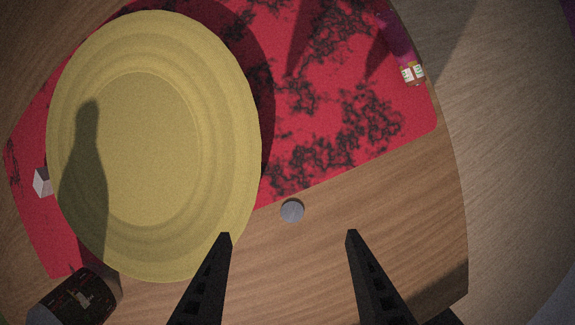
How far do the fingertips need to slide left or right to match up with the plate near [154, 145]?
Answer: 4.3 inches left
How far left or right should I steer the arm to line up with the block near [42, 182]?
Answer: 10.7 inches left
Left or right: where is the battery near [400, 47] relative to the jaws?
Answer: right
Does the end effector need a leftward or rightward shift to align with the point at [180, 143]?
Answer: left
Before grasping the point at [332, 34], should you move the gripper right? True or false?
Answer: true
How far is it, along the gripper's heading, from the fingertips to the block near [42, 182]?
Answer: about 2.0 inches
